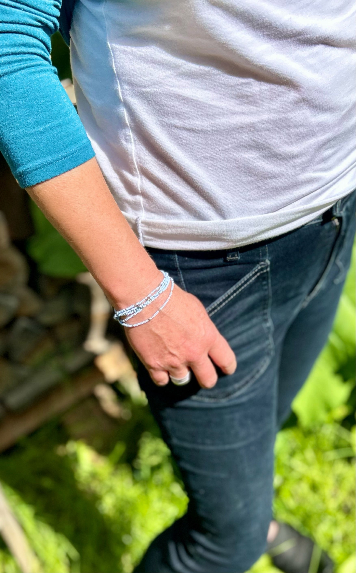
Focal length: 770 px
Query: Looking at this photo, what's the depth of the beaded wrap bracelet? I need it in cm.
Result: 72
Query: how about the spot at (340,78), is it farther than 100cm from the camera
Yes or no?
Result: No
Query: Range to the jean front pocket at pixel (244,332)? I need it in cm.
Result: 83
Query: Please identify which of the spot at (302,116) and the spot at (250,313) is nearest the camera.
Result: spot at (302,116)
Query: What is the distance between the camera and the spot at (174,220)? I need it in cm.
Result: 74
